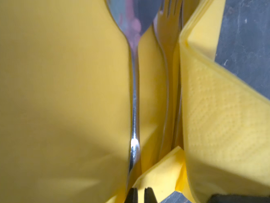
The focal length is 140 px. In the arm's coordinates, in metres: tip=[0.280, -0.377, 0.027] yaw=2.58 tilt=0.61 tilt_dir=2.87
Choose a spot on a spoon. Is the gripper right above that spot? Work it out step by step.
Spoon: at (132, 20)
Spot straight below the gripper: (130, 186)
Gap right in the picture ≈ 0.002 m
Gap up in the picture ≈ 0.102 m
Picture right, in the arm's axes = (cos(yaw), sin(yaw)) = (cos(2.58), sin(2.58)) = (-0.846, 0.533)
Picture up, in the arm's axes = (-sin(yaw), cos(yaw)) = (-0.533, -0.846)
Move = gap right × picture right + gap up × picture up = 0.002 × (-0.846, 0.533) + 0.102 × (-0.533, -0.846) = (-0.056, -0.085) m
Target = tip + move = (0.280, -0.377) + (-0.056, -0.085) = (0.224, -0.462) m
Distance to move = √((-0.056)² + (-0.085)²) = 0.102 m
Lined up (within 0.02 m)? 0.102 ≥ 0.02, so no
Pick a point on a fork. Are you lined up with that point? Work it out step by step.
Fork: at (169, 12)
Spot straight below the gripper: (130, 186)
Gap right in the picture ≈ 0.031 m
Gap up in the picture ≈ 0.110 m
Picture right, in the arm's axes = (cos(yaw), sin(yaw)) = (cos(2.58), sin(2.58)) = (-0.846, 0.533)
Picture up, in the arm's axes = (-sin(yaw), cos(yaw)) = (-0.533, -0.846)
Move = gap right × picture right + gap up × picture up = 0.031 × (-0.846, 0.533) + 0.110 × (-0.533, -0.846) = (-0.085, -0.077) m
Target = tip + move = (0.280, -0.377) + (-0.085, -0.077) = (0.195, -0.454) m
Distance to move = √((-0.085)² + (-0.077)²) = 0.115 m
Lined up (within 0.02 m)? 0.115 ≥ 0.02, so no
